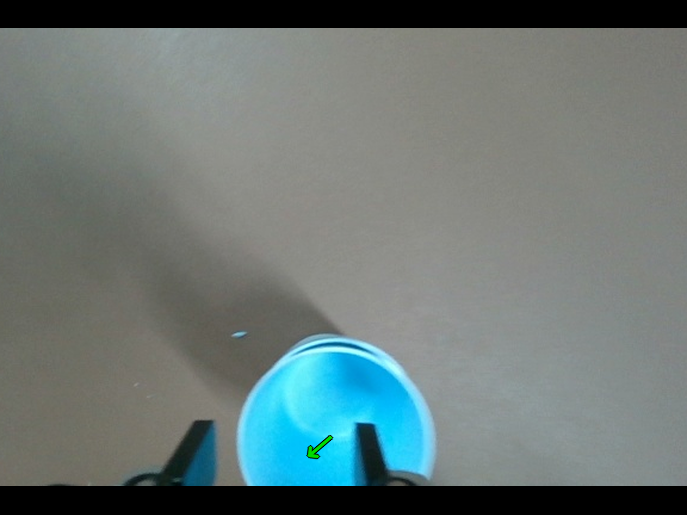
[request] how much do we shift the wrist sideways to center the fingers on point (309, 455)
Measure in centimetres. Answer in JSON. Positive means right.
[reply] {"right_cm": 0.8}
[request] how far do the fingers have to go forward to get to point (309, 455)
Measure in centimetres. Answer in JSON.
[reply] {"value_cm": 10.4}
